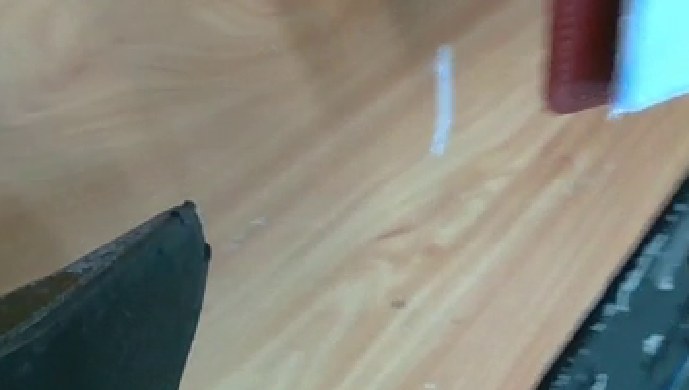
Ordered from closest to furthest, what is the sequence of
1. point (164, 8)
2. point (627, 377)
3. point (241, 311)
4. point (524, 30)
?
point (164, 8)
point (241, 311)
point (524, 30)
point (627, 377)

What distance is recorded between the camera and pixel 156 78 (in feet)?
0.616

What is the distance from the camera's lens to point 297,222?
0.217 m

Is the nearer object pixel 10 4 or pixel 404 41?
pixel 10 4

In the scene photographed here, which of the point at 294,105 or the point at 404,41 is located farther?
the point at 404,41

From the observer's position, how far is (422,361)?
9.94 inches

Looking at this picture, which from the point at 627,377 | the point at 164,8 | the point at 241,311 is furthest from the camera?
the point at 627,377

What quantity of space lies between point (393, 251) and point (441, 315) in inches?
1.20

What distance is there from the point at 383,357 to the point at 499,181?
0.071m

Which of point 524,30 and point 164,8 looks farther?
point 524,30

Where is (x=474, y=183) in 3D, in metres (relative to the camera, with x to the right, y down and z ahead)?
(0.042, -0.004, 0.263)

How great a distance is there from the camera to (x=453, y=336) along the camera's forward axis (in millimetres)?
262

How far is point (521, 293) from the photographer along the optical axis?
28.4 cm

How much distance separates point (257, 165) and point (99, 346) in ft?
0.334

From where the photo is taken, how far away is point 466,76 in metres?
0.257

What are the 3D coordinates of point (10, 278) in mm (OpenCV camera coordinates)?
(-63, 16, 172)

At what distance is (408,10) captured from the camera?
0.238 metres

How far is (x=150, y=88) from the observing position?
18.7cm

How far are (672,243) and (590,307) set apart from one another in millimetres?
70

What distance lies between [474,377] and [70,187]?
14.7cm

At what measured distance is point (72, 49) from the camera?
0.175 m

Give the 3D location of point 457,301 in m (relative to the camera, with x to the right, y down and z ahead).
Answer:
(0.036, 0.033, 0.262)

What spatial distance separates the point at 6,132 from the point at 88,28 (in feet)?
0.087
